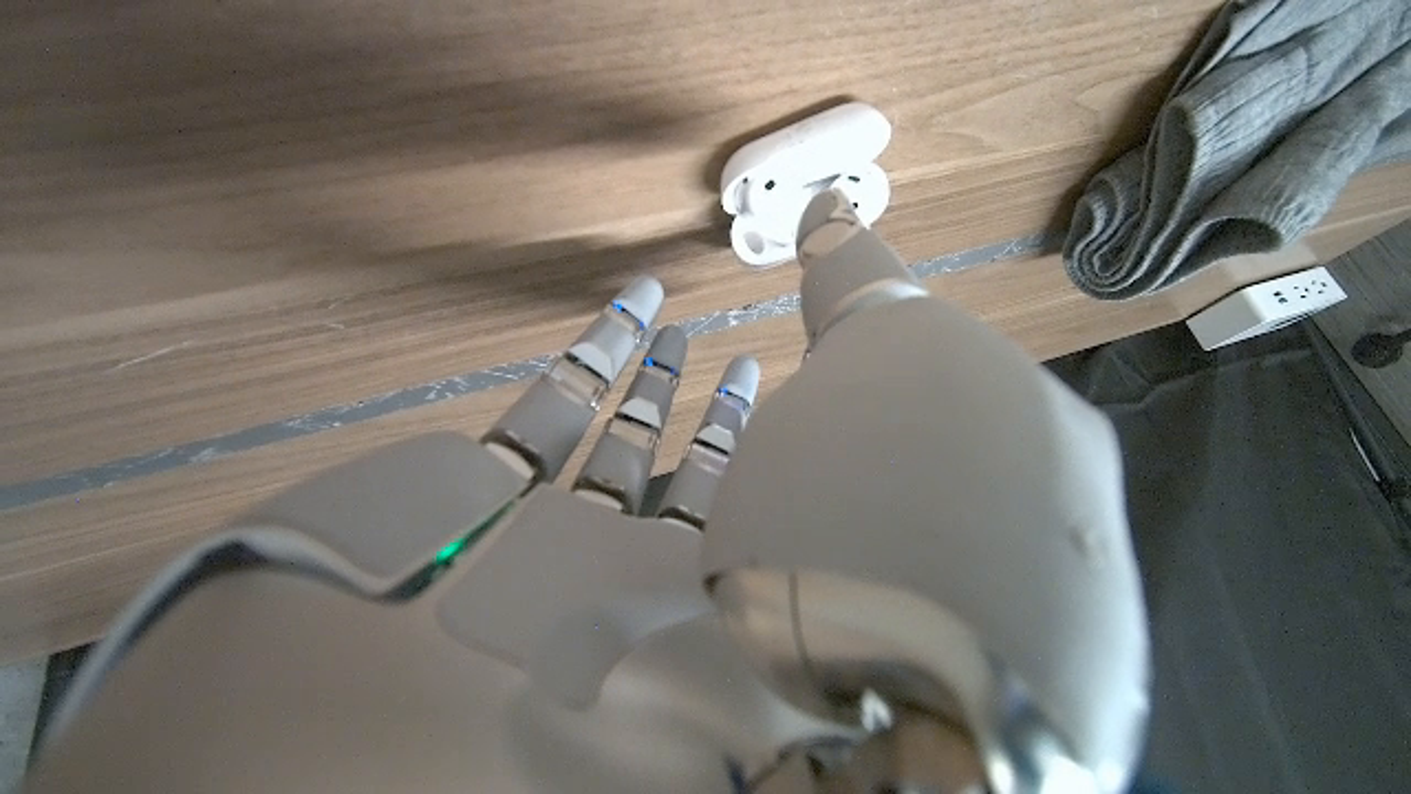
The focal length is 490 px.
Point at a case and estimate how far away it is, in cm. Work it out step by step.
Pixel: (799, 173)
Edge pixels: (733, 217), (883, 151)
Size in the image = √((883 − 733)² + (217 − 151)²) = 164 px
Real size ≈ 5.6 cm
Depth = focal length × real size ÷ size in the image = 490 × 5.6 ÷ 164 = 16.7 cm
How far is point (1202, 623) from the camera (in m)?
0.562
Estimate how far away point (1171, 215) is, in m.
0.234
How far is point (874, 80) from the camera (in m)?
0.164
